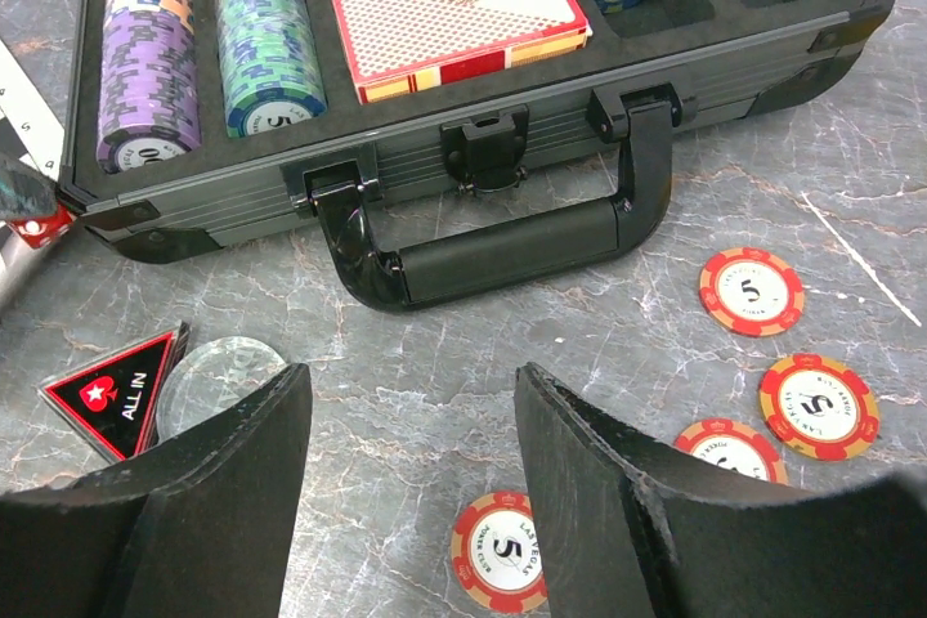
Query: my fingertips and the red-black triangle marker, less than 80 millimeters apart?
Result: No.
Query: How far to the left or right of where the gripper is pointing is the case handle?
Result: 3 millimeters to the right.
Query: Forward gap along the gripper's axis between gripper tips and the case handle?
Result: 69 millimeters.
